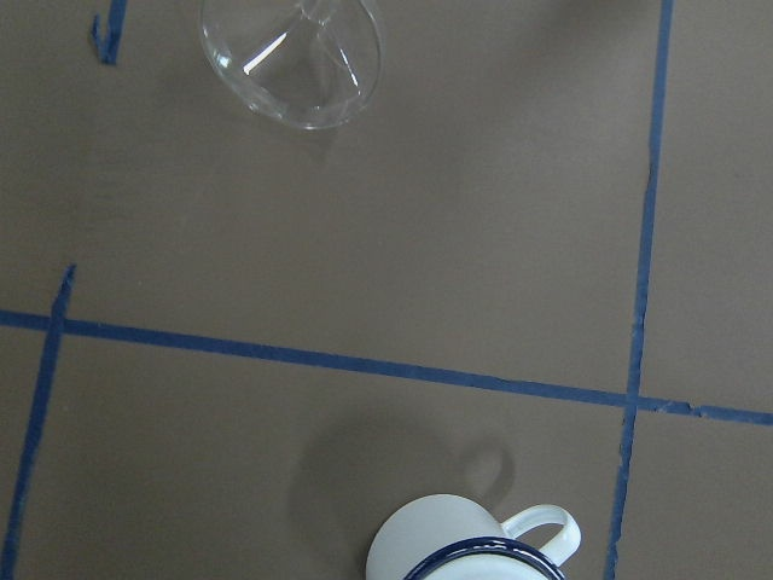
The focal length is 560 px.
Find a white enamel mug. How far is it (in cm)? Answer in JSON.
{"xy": [433, 525], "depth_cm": 34.7}
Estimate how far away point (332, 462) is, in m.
0.38
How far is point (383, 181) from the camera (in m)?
0.39
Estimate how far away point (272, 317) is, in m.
0.38
